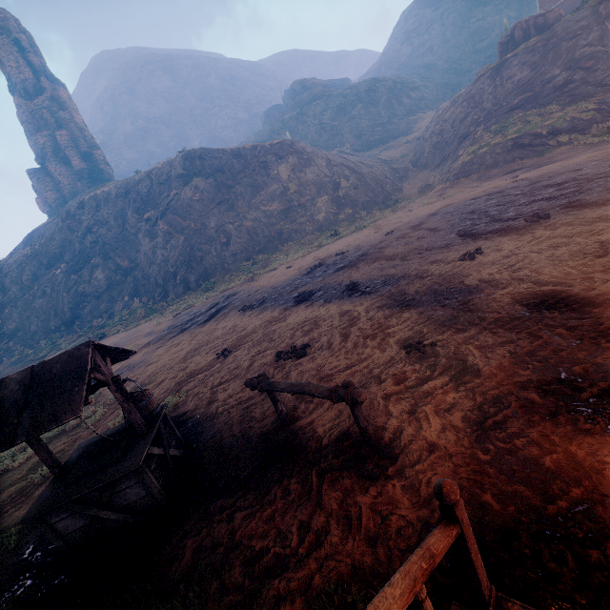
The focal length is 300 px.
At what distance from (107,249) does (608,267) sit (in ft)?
122

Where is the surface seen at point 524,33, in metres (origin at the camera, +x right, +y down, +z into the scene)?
(19.53, -24.10, 27.11)

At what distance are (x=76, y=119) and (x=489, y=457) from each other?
64.4 m

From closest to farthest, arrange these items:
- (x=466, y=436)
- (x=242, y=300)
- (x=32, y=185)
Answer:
(x=466, y=436)
(x=242, y=300)
(x=32, y=185)

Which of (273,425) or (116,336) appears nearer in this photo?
(273,425)

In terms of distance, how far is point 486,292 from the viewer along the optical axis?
600 centimetres

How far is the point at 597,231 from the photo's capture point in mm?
6383

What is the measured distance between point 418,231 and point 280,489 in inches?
488

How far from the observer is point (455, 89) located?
190ft

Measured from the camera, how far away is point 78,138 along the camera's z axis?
1821 inches

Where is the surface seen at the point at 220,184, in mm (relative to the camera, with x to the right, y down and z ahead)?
(-8081, -11551, 29219)

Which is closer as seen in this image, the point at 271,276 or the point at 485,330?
the point at 485,330

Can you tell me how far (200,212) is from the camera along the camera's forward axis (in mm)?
27594

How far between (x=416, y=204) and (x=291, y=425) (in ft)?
67.1

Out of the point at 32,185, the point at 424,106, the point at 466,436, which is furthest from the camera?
the point at 424,106

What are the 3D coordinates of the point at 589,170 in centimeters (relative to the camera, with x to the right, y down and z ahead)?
(1079, -512, 1157)

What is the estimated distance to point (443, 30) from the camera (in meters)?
64.1

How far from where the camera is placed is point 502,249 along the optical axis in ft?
25.3

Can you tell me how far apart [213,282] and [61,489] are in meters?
19.2

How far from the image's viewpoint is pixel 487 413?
3.44 meters

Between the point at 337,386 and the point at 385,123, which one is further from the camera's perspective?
the point at 385,123

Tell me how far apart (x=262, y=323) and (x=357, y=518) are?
24.0ft

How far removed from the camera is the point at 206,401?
6.32 meters
